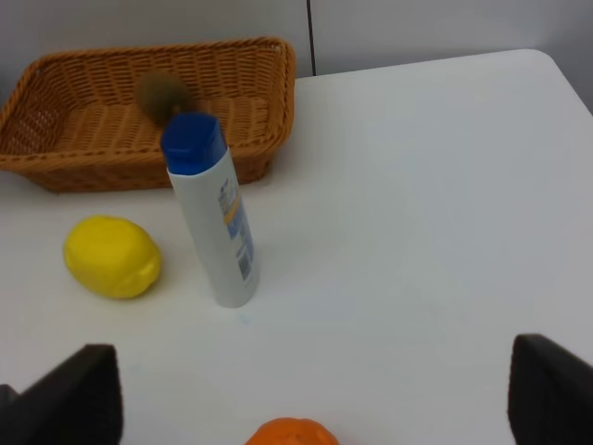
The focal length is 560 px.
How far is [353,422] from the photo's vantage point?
1.284 ft

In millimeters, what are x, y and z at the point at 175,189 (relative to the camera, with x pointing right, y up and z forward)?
(-81, 22, 371)

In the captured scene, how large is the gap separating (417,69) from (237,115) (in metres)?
0.220

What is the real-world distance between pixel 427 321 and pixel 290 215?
0.163 meters

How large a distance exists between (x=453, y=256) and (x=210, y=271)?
0.674ft

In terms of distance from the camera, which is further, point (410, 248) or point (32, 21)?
point (32, 21)

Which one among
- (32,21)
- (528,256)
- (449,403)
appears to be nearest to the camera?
(449,403)

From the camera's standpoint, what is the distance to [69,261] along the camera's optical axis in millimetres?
454

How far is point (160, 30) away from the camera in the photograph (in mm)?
661

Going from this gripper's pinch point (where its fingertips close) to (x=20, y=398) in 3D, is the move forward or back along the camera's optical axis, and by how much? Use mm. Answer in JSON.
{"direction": "back", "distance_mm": 23}

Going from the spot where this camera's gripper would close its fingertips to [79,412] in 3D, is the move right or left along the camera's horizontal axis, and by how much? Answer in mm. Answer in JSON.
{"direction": "left", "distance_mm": 45}

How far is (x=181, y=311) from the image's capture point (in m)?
0.464

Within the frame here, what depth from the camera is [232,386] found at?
416 millimetres

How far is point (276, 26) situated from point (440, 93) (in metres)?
0.204

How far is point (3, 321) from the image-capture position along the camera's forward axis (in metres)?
0.471

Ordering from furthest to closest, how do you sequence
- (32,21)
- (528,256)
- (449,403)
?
(32,21) > (528,256) > (449,403)

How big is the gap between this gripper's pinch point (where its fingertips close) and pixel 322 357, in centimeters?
31.5

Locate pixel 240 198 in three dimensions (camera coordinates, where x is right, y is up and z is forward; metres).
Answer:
(-0.042, 0.018, 0.409)

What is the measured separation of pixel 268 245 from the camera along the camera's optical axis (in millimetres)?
506

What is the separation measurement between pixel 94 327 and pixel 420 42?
1.588ft

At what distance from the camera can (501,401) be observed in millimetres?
394

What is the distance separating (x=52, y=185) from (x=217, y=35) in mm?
259

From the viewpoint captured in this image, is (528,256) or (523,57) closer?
(528,256)

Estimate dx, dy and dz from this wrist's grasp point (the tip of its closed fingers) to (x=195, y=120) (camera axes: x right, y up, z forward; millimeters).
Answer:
(-69, 96, 244)

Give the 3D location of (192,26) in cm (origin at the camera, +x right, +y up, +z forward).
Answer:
(-12.3, 22.8, 65.8)

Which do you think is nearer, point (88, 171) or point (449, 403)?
point (449, 403)

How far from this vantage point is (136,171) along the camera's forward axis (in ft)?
1.748
